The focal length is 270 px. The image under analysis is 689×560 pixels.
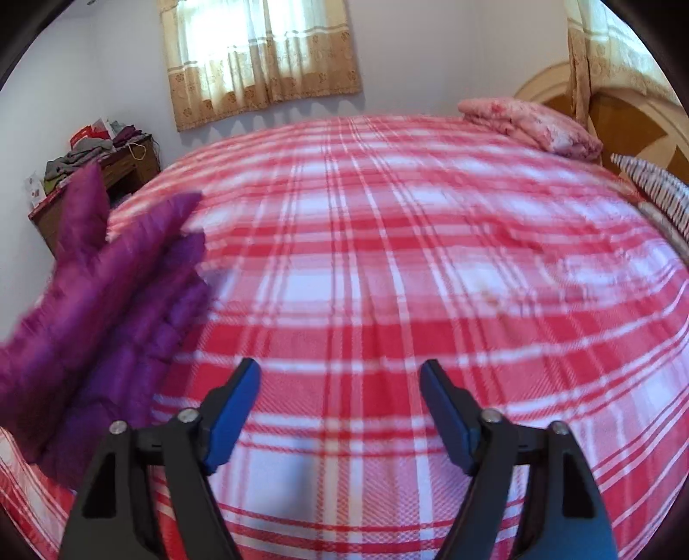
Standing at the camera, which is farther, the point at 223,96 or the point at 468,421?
the point at 223,96

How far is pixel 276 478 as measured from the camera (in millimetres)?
122

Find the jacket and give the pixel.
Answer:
[99, 302]

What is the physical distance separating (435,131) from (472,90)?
5.169 ft

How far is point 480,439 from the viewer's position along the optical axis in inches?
2.47

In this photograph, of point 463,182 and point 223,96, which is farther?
point 223,96

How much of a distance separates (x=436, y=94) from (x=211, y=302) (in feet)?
7.258

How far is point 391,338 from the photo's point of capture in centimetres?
18.4

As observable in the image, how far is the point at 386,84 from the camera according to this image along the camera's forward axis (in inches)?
58.87

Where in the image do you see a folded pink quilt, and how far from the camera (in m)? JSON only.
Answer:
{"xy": [530, 123], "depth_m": 0.582}

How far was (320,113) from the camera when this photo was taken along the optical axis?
5.496 feet

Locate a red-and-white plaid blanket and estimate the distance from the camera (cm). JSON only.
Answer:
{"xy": [388, 267], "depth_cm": 23.9}

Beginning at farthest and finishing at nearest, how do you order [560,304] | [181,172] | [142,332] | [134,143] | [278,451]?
[134,143]
[181,172]
[560,304]
[142,332]
[278,451]

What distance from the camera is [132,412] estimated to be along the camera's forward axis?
0.426 ft

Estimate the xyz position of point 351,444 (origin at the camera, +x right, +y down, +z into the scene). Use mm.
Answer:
(8, 85, 134)

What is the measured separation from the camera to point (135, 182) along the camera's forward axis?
5.060ft

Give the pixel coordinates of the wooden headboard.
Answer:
(633,125)

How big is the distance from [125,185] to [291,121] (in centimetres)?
146.7

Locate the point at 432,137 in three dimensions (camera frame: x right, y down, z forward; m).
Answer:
(0.269, -0.442, 0.611)

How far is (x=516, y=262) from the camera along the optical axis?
8.79 inches

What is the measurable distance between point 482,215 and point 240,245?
1.007 ft
